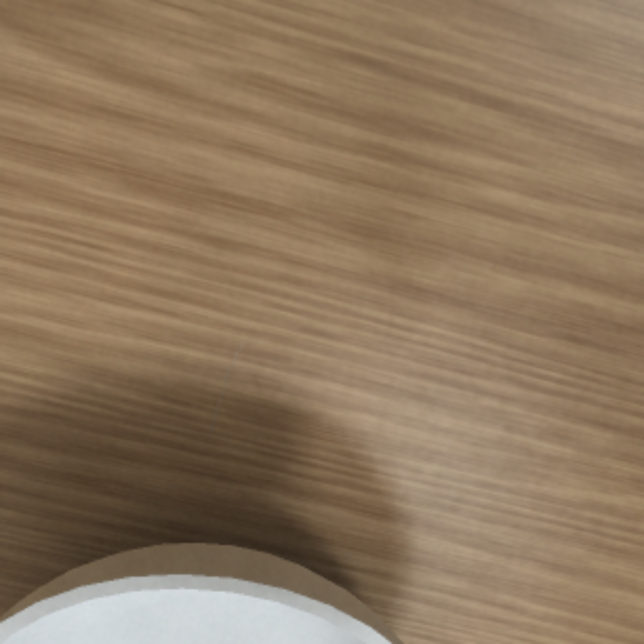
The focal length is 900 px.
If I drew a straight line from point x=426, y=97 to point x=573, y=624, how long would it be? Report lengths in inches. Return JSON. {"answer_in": 4}
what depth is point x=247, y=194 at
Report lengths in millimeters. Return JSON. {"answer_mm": 141}
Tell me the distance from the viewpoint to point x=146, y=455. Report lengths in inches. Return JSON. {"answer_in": 6}
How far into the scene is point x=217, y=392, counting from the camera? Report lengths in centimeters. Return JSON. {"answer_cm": 16}
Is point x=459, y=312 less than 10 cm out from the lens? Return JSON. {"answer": false}
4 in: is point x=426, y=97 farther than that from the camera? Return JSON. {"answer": true}
